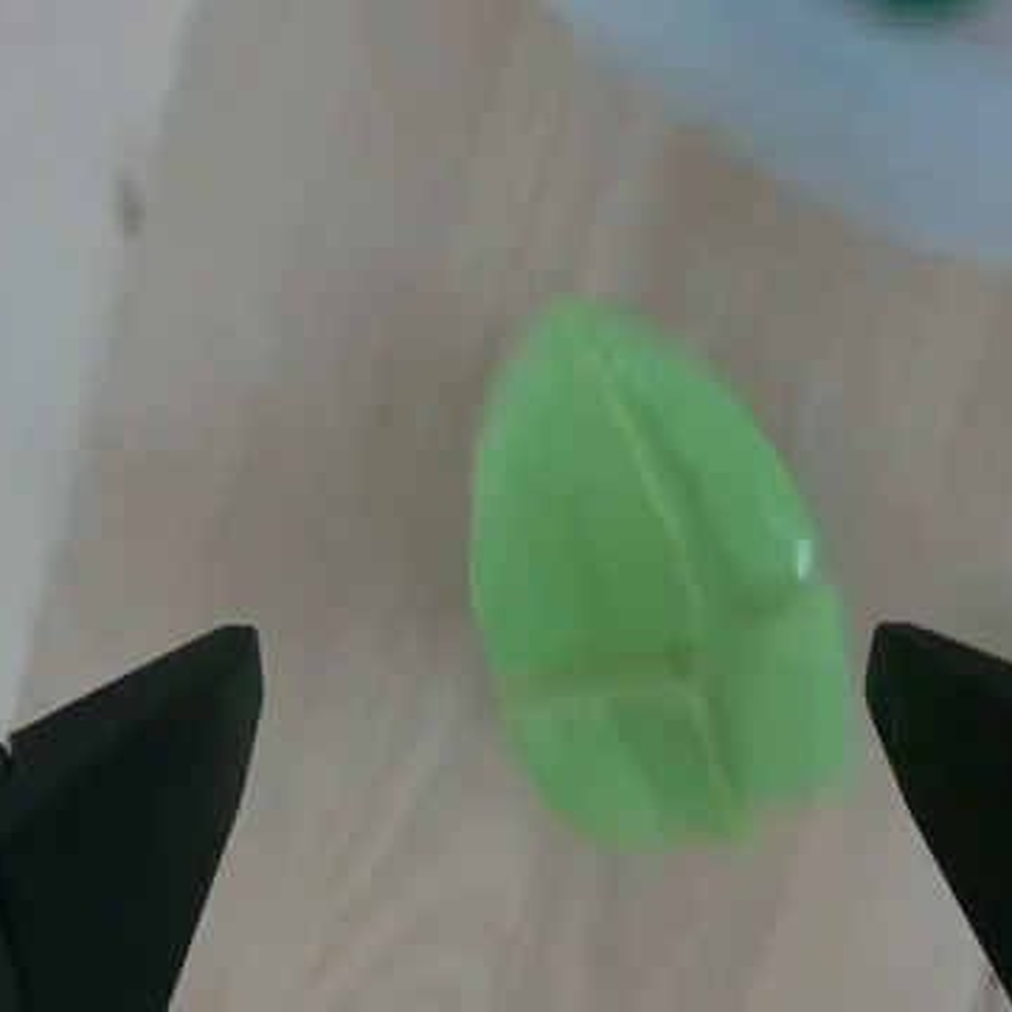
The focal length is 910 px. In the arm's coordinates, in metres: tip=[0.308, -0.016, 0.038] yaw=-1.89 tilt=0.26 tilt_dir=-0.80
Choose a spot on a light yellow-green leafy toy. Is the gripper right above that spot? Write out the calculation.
Light yellow-green leafy toy: pixel (692, 726)
Spot straight below the gripper: (518, 596)
Offset right in the image ≈ 0.017 m
Offset up in the image ≈ -0.011 m
Image right, in the arm's axes = (cos(yaw), sin(yaw)) = (cos(-1.89), sin(-1.89)) = (-0.314, -0.949)
Image up, in the arm's axes = (-sin(yaw), cos(yaw)) = (0.949, -0.314)
Move = offset right × image right + offset up × image up = 0.017 × (-0.314, -0.949) + (-0.011) × (0.949, -0.314) = (-0.016, -0.013) m
Target = tip + move = (0.308, -0.016) + (-0.016, -0.013) = (0.292, -0.029) m
Distance to move = √((-0.016)² + (-0.013)²) = 0.021 m
Lined up (within 0.02 m)? 0.021 ≥ 0.02, so no
